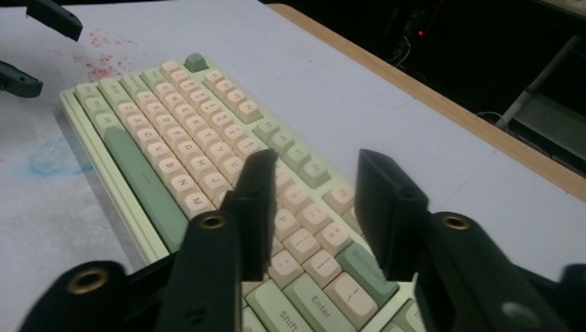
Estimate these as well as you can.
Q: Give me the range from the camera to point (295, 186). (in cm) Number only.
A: 21.0
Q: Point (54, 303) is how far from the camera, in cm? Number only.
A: 5.2
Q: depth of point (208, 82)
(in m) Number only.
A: 0.286
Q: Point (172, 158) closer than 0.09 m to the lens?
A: no
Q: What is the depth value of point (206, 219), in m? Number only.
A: 0.072
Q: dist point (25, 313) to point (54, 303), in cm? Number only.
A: 15.6
